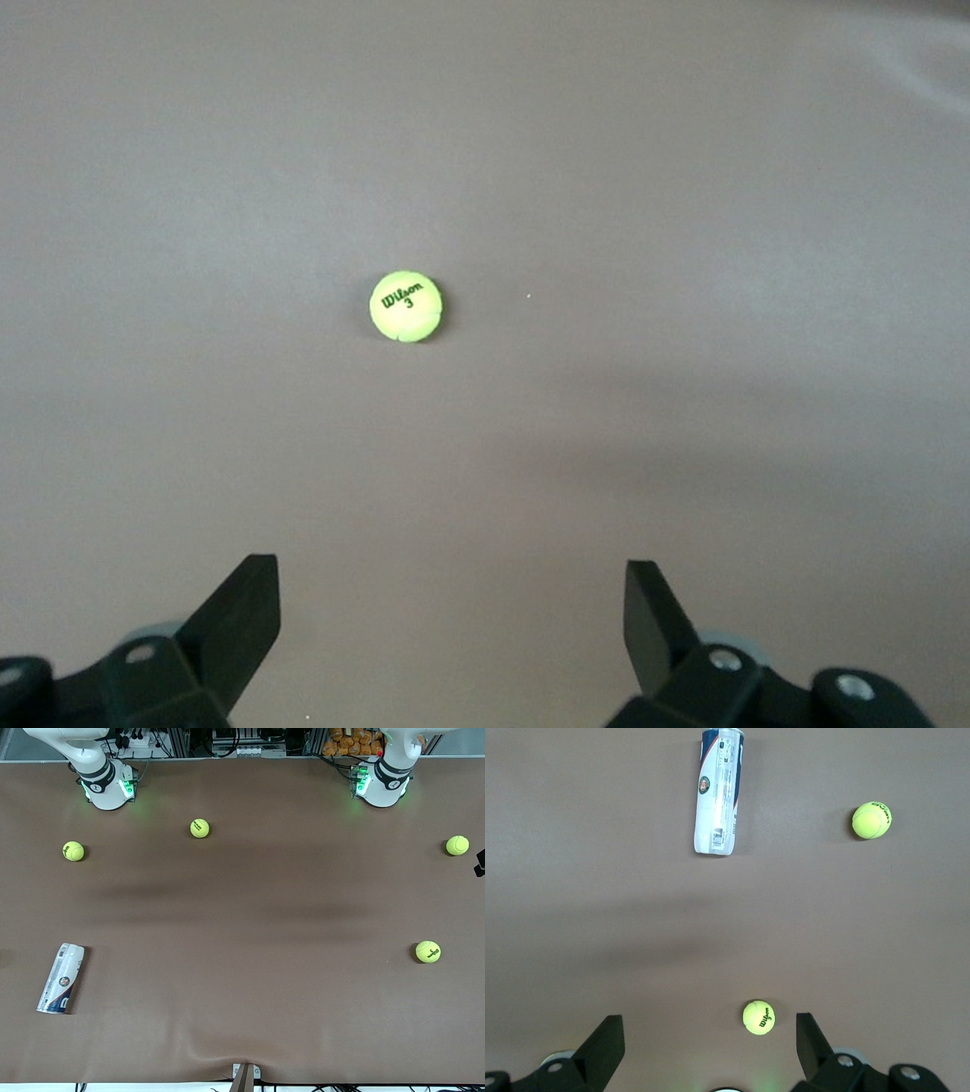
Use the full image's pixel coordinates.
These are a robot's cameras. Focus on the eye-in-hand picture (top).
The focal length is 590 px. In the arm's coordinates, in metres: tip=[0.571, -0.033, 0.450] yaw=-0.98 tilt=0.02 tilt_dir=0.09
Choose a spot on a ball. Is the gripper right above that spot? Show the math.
Ball: pixel (404, 307)
Where the gripper would land: (478, 397)
Error right in the picture ≈ -0.066 m
Error up in the picture ≈ 0.094 m
Picture right, in the arm's axes = (cos(yaw), sin(yaw)) = (cos(-0.98), sin(-0.98)) = (0.557, -0.830)
Picture up, in the arm's axes = (-sin(yaw), cos(yaw)) = (0.830, 0.557)
Move = error right × picture right + error up × picture up = -0.066 × (0.557, -0.830) + 0.094 × (0.830, 0.557) = (0.041, 0.107) m
Target = tip + move = (0.571, -0.033) + (0.041, 0.107) = (0.612, 0.074) m
Length of the move = √(0.041² + 0.107²) = 0.115 m
Lined up (within 0.02 m)? 0.115 ≥ 0.02, so no
